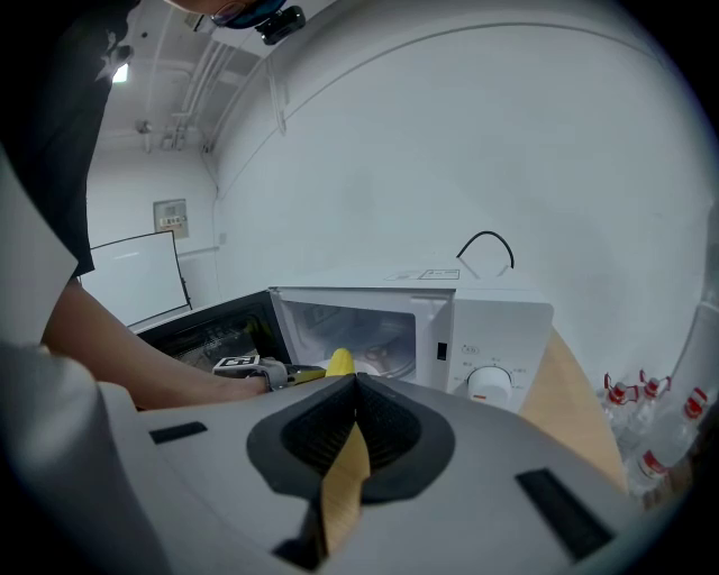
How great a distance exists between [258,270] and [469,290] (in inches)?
65.10

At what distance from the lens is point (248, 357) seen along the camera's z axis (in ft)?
0.76

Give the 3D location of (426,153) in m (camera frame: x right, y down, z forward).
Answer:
(0.259, -0.527, 0.523)

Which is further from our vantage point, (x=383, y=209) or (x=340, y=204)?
(x=340, y=204)

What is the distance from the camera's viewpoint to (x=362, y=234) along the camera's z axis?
0.77m

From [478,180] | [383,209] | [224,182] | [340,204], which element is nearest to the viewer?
[478,180]

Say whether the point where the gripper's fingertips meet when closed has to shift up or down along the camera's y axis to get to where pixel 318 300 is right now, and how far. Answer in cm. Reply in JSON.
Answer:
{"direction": "up", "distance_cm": 3.6}

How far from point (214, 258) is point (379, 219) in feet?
7.65

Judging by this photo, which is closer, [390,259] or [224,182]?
[390,259]

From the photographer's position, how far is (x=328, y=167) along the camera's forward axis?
2.526ft

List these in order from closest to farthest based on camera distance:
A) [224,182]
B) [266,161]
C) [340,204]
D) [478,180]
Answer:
[478,180], [340,204], [266,161], [224,182]

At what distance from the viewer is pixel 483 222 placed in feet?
1.63

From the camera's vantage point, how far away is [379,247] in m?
0.75

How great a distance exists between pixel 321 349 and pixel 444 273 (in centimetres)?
34.0

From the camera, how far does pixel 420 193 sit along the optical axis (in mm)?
586

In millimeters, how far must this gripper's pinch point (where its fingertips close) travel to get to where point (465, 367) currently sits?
102

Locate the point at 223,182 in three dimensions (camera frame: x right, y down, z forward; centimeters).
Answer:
(-171.6, -135.5, 157.8)

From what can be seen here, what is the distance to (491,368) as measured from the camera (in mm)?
110

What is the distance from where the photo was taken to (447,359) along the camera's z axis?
15.5 cm

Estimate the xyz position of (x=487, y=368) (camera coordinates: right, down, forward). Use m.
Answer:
(0.106, 0.065, 0.113)

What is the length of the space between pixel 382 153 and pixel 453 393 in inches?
32.97

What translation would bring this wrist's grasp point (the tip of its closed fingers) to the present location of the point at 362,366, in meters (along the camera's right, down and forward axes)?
(0.014, 0.111, 0.235)

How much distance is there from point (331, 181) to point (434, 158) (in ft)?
1.66

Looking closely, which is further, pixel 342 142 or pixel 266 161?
pixel 266 161

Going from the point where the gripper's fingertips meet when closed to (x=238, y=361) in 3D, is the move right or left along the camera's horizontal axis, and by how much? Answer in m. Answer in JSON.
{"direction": "left", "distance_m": 0.178}

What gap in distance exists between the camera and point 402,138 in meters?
0.55

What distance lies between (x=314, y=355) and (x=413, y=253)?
0.54 meters
